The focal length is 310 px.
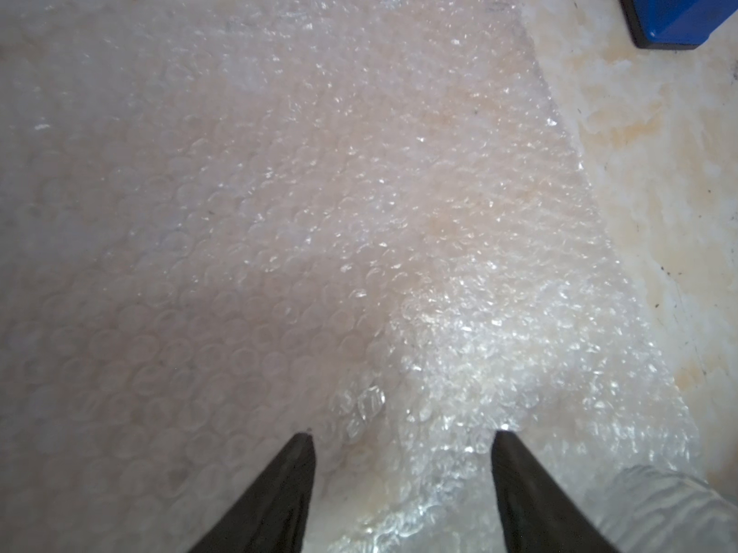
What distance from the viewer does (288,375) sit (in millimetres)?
123

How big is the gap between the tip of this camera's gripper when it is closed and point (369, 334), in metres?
0.045

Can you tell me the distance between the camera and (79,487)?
10.8 centimetres

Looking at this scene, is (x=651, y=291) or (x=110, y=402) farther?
(x=651, y=291)

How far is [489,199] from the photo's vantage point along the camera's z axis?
15.0cm

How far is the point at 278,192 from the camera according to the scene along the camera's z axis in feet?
0.435

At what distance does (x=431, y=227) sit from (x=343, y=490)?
0.351 feet

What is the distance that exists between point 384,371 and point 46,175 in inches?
5.41

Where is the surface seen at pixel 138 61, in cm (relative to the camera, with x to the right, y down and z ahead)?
(-9.0, -7.9, 13.1)

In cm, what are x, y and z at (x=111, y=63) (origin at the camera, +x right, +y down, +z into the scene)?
(-9.8, -7.7, 12.9)

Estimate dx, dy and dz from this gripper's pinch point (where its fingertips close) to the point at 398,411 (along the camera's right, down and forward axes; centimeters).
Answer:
(0.2, 0.3, 3.3)

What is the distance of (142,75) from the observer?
0.130 metres

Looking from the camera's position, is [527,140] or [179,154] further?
[527,140]

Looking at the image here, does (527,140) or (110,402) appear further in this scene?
(527,140)

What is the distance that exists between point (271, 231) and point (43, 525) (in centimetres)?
10.9

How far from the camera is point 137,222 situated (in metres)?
0.122

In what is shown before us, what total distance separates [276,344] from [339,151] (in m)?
0.082

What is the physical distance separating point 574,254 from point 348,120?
13.2 cm

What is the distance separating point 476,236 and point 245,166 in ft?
0.348

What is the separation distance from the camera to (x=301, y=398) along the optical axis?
0.402 feet

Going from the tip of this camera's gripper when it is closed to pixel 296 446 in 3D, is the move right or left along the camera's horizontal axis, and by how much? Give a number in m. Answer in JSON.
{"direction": "left", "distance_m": 0.030}

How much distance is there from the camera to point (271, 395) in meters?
0.121

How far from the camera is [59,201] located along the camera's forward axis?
11.9cm

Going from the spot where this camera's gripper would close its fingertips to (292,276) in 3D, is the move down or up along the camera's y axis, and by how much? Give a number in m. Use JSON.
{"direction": "up", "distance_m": 0.050}

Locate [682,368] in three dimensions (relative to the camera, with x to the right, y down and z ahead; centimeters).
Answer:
(18.0, 4.9, 15.9)
